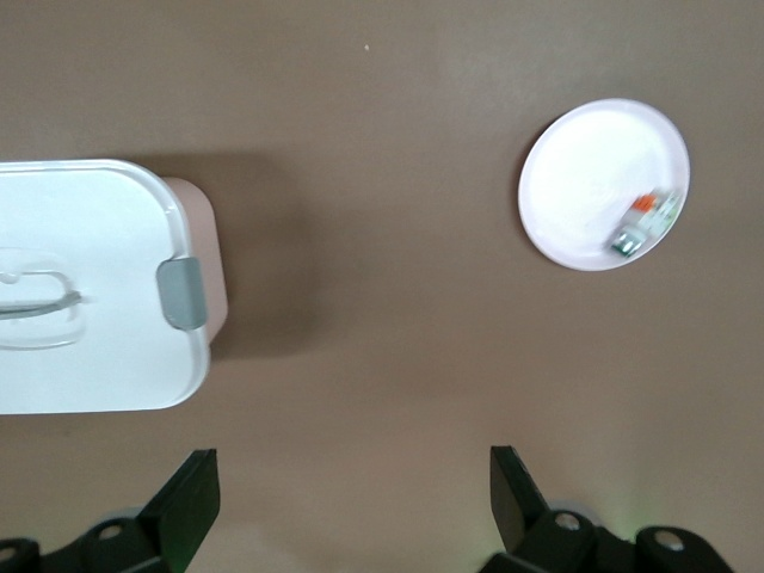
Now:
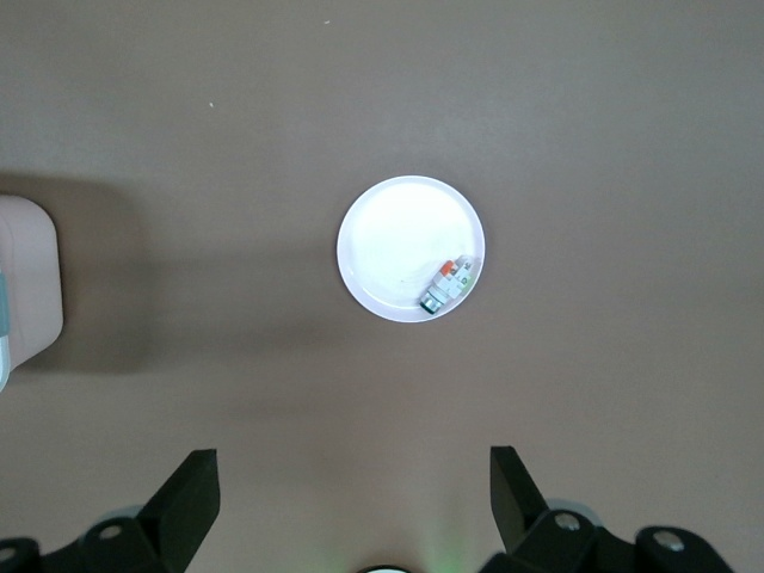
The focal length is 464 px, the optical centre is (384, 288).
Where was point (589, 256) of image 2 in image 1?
out of view
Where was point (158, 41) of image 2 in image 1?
out of view
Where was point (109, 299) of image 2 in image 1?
[269, 276]
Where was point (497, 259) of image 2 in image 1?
[703, 187]
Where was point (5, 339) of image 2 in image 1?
[203, 329]
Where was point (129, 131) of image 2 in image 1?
[279, 90]
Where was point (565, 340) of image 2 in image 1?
out of view
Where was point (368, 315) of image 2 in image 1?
[551, 266]
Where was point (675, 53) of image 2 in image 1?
out of view
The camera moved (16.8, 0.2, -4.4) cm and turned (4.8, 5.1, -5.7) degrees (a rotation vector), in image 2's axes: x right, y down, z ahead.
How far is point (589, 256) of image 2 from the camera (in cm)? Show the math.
In image 1: out of view, so can't triangulate
Depth by eye ≈ 60.1 cm
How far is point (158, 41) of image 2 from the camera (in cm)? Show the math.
In image 1: out of view, so can't triangulate
Depth by eye ≈ 53.5 cm
